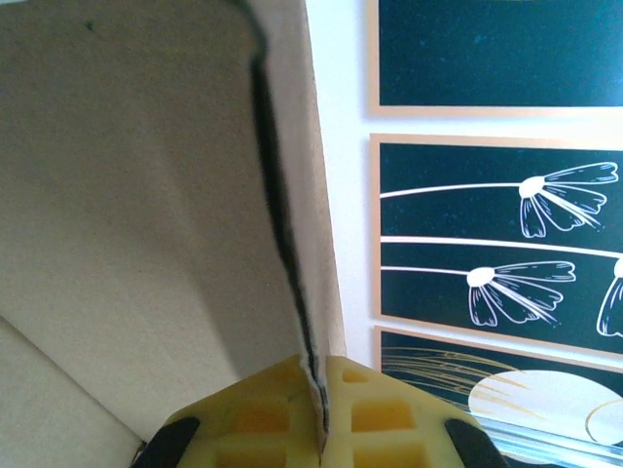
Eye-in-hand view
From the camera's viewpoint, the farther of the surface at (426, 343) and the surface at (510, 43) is the surface at (426, 343).
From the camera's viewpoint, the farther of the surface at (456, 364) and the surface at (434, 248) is the surface at (456, 364).
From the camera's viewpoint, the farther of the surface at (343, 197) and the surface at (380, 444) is the surface at (343, 197).
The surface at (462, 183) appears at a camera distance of 437mm.
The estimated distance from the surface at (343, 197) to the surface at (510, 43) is 241mm.
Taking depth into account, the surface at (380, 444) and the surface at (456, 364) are 667mm apart.
